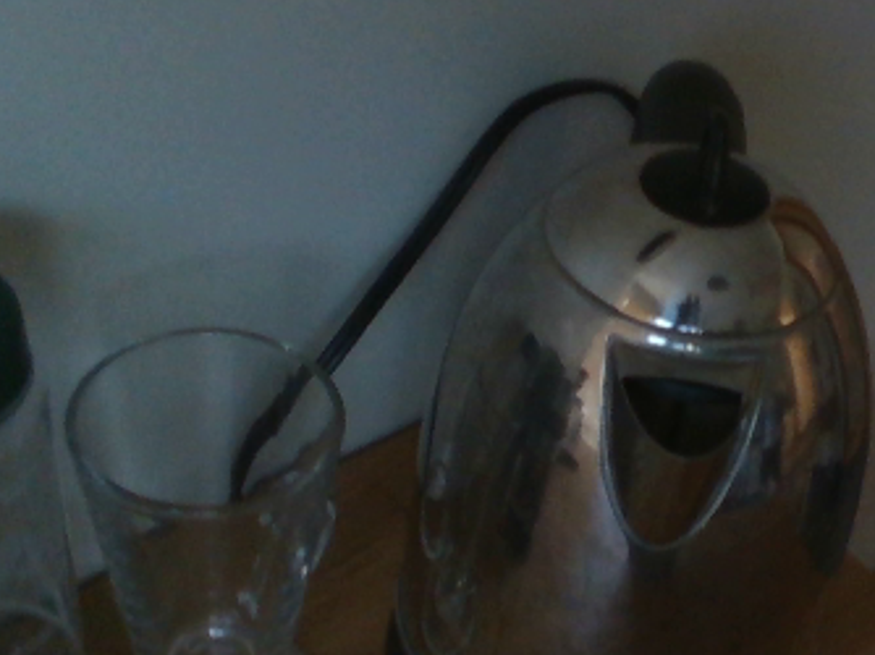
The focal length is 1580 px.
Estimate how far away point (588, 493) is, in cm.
43.1
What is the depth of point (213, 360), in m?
0.451
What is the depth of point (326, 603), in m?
0.564
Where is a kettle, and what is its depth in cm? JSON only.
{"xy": [645, 438], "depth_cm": 41.7}
